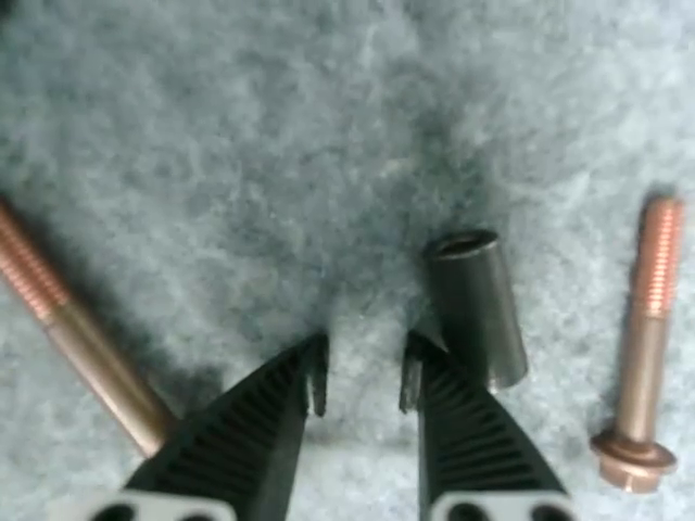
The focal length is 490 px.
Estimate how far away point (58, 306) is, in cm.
9.7
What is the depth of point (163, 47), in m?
0.094
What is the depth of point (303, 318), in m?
0.111
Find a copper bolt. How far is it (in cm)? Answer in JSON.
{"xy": [635, 461], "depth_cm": 12.1}
